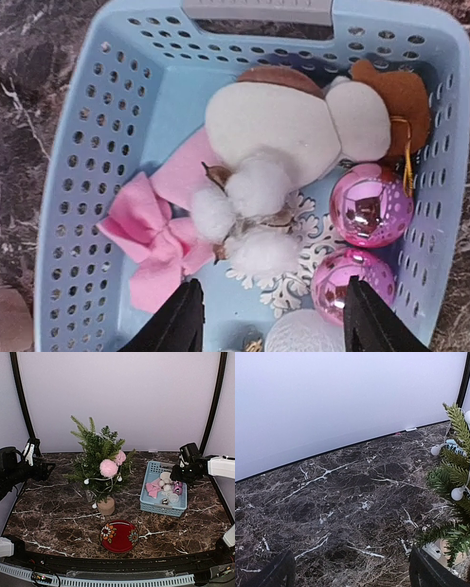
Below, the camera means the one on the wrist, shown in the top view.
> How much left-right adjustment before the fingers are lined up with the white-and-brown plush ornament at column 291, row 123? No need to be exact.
Just about 9 mm right.
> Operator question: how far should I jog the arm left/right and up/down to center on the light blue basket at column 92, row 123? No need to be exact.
It needs 115 mm left and 14 mm up.
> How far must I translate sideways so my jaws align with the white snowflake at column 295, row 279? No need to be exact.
Probably 14 mm right.
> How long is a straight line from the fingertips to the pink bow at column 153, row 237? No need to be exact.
approx 145 mm
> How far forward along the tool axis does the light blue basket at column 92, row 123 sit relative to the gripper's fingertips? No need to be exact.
106 mm from the fingertips.
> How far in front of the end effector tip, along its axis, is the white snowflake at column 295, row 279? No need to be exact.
73 mm forward.
